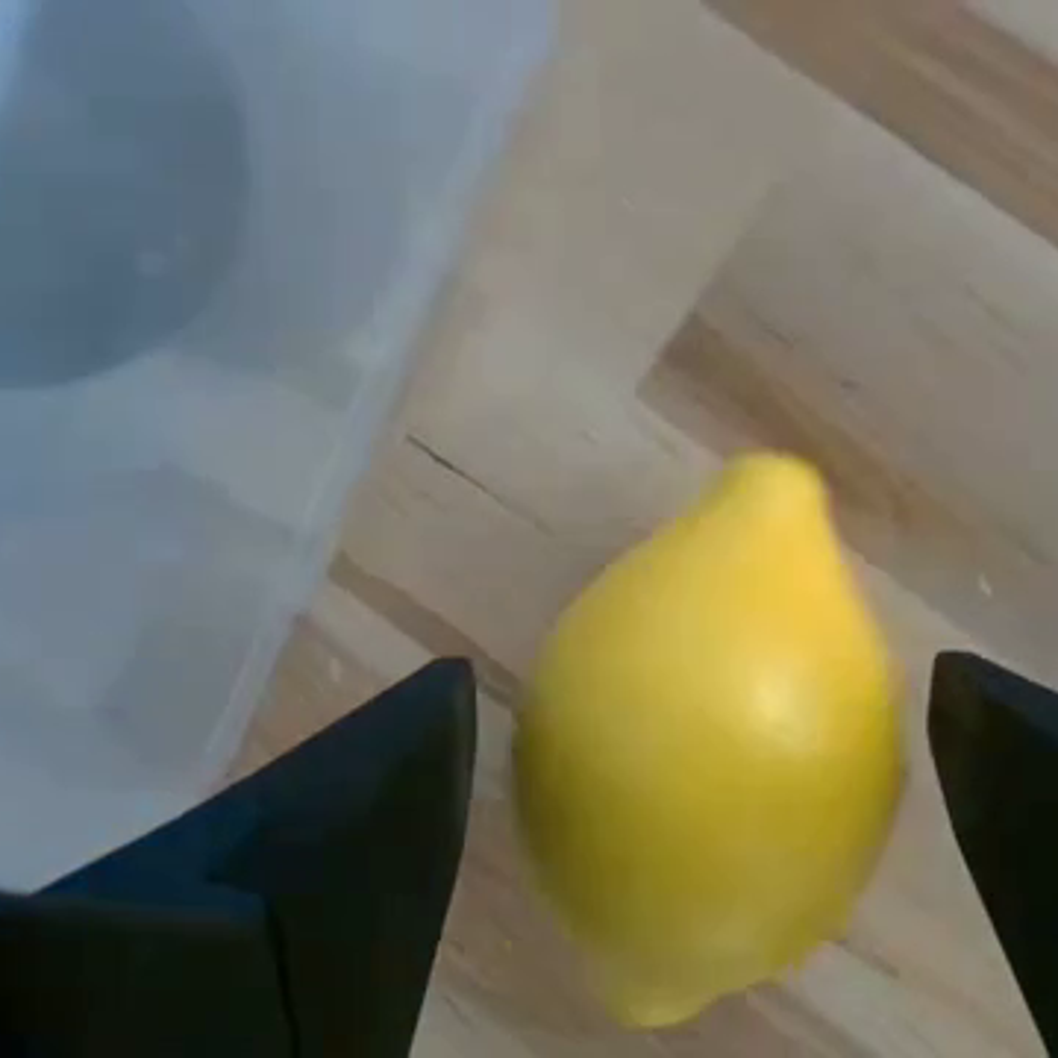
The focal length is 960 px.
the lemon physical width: 1.7 inches
